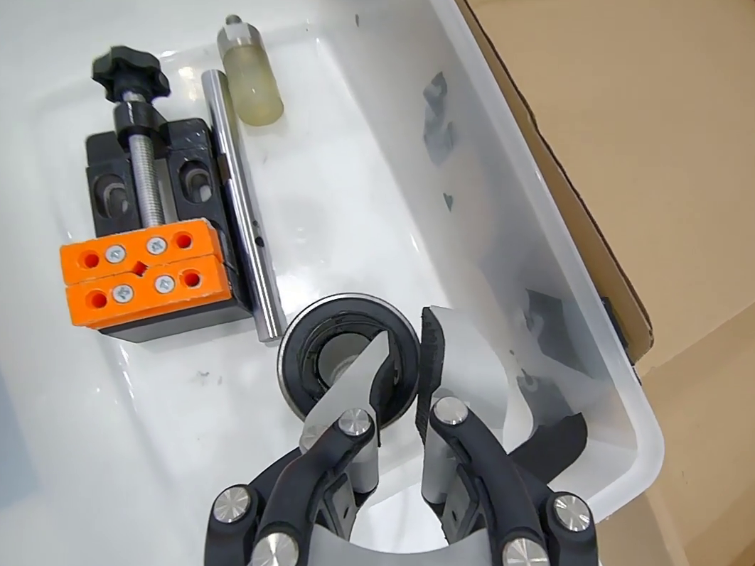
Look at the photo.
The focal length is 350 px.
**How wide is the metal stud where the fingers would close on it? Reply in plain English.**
Roughly 2.4 centimetres.

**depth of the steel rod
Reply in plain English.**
Depth: 17.9 centimetres.

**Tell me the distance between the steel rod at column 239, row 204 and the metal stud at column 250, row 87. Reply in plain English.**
Close to 6.6 centimetres.

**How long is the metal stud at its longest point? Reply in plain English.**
About 6.5 centimetres.

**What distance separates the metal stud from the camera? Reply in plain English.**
Its depth is about 18.1 centimetres.

